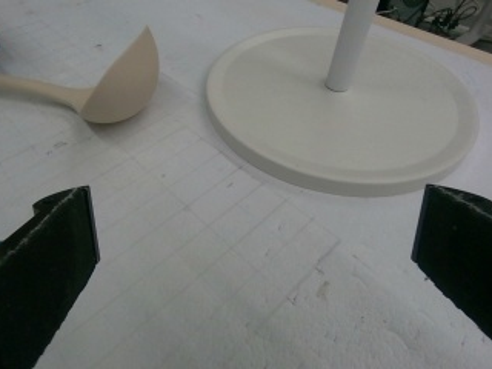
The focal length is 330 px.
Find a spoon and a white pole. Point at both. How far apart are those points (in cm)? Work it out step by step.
Spoon: at (108, 103), depth ≈ 23.1 cm
White pole: at (342, 74), depth ≈ 25.4 cm
Offset across the image ≈ 17.3 cm
Depth offset = 25.4 − 23.1 = 2.3 cm
Total distance = √(offset across the image² + depth offset²) = √(17.3² + 2.3²) = 17.5 cm
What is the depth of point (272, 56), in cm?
29.8
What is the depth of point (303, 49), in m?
0.304
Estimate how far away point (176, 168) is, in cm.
22.5
